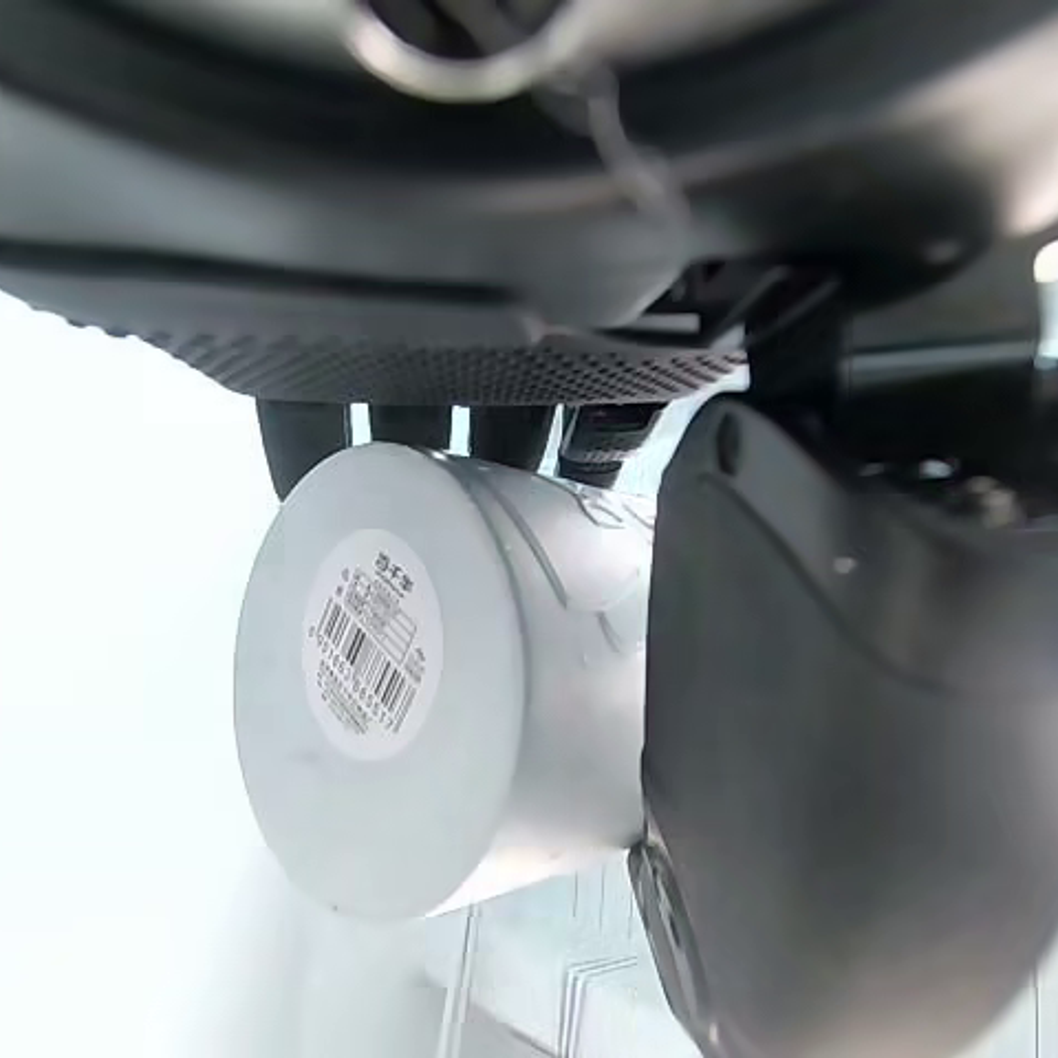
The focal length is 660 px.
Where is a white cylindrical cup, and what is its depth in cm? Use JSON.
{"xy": [441, 649], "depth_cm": 8.5}
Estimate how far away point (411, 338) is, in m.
0.062
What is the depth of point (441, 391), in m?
0.087
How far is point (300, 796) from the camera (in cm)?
10.1
